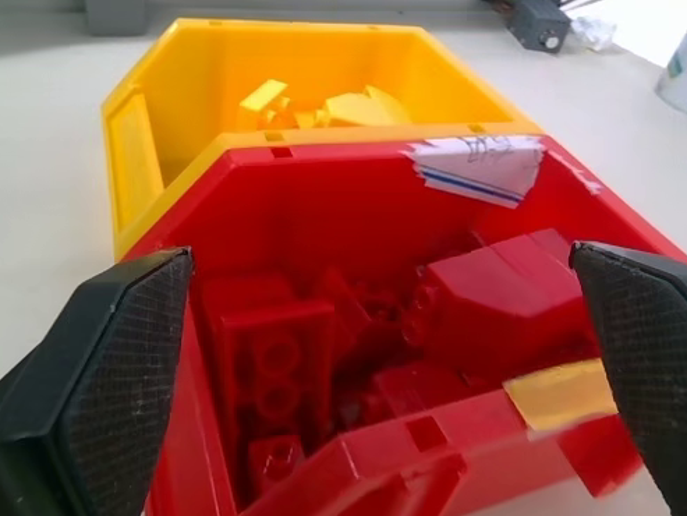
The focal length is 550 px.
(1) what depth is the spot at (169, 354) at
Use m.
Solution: 0.088 m
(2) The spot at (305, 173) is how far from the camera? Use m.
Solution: 0.184 m
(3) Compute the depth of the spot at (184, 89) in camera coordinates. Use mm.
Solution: 258 mm
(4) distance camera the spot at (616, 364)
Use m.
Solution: 0.091 m
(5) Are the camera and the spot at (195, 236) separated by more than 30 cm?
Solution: no
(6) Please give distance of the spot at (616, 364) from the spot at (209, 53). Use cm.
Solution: 22.7 cm
